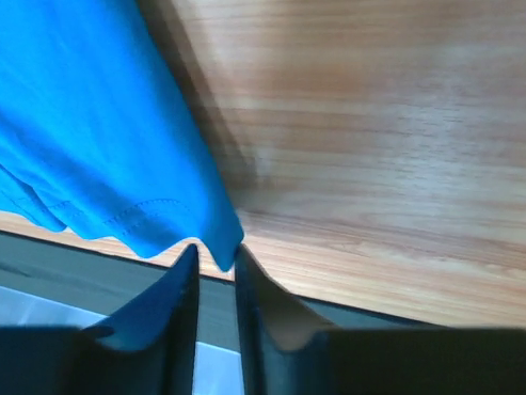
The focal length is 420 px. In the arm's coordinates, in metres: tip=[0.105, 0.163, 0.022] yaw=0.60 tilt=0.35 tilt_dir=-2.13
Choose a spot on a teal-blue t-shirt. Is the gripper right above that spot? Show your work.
Teal-blue t-shirt: pixel (24, 80)
Going straight down, the gripper lands at: (217, 251)
Offset right in the image ≈ -0.056 m
Offset up in the image ≈ 0.060 m
Image right, in the arm's axes = (cos(yaw), sin(yaw)) = (cos(0.60), sin(0.60)) = (0.825, 0.565)
Image up, in the arm's axes = (-sin(yaw), cos(yaw)) = (-0.565, 0.825)
Move = offset right * image right + offset up * image up = -0.056 * (0.825, 0.565) + 0.060 * (-0.565, 0.825) = (-0.080, 0.018) m
Goal = tip + move = (0.105, 0.163) + (-0.080, 0.018) = (0.025, 0.181) m
Distance to move = sqrt((-0.080)^2 + 0.018^2) = 0.082 m
Lined up (within 0.02 m)? 0.082 >= 0.02, so no
